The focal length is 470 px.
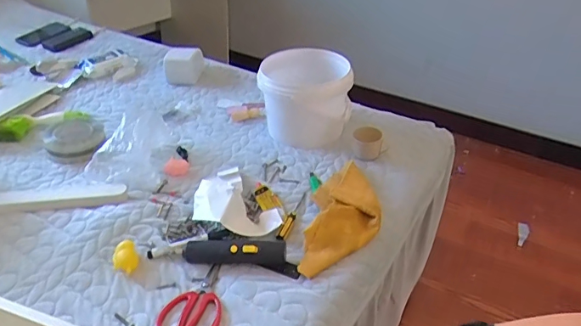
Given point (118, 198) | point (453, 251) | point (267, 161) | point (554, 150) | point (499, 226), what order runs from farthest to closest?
point (554, 150) > point (499, 226) > point (453, 251) > point (267, 161) > point (118, 198)

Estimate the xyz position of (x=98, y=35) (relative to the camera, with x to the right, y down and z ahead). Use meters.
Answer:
(-0.612, -0.407, 1.511)

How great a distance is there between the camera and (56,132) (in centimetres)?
100.5

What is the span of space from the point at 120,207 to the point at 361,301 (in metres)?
0.448

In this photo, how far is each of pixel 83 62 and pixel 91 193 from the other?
1.931ft

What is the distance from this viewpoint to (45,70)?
1279 millimetres

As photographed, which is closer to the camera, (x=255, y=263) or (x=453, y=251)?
(x=255, y=263)

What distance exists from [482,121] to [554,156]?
0.310 m

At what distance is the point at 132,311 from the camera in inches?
26.36

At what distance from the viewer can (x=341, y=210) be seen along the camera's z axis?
31.45 inches

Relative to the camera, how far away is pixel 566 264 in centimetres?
141.3

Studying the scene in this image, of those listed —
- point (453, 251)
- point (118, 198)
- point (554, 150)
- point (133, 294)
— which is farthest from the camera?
point (554, 150)

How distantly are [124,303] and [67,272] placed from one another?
12.2 cm

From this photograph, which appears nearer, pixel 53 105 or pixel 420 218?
pixel 420 218

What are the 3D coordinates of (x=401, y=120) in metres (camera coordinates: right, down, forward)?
(0.244, -0.093, 1.045)

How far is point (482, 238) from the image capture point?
4.823ft

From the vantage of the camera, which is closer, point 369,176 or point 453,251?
point 369,176

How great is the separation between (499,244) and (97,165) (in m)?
1.171

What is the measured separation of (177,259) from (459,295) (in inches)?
33.18

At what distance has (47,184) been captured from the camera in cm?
91.3

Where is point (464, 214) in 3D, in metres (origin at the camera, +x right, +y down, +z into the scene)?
(0.561, 0.166, 1.533)

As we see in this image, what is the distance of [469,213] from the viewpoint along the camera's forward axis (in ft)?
5.054

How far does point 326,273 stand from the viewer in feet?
2.350
